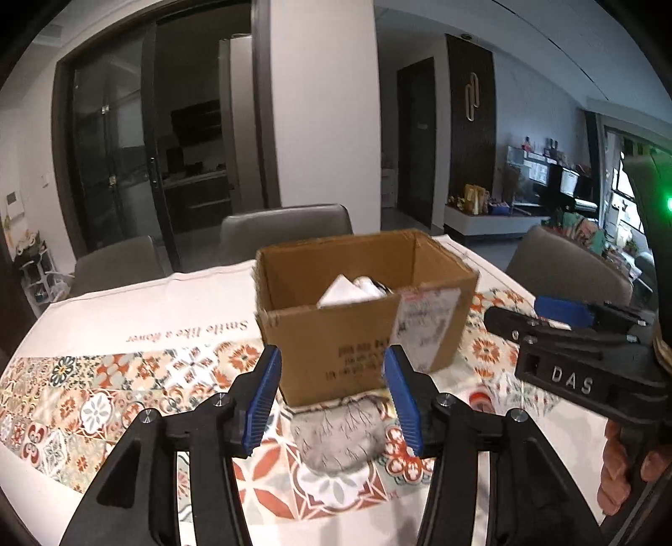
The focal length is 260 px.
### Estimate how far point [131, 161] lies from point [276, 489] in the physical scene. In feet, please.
About 11.4 feet.

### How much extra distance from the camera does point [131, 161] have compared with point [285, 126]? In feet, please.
About 3.2 feet.

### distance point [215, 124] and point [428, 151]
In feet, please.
About 8.7 feet.

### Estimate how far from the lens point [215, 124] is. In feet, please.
About 8.5 feet.

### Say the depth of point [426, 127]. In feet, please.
About 8.0 feet.

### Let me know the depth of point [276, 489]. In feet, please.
About 0.6 feet.

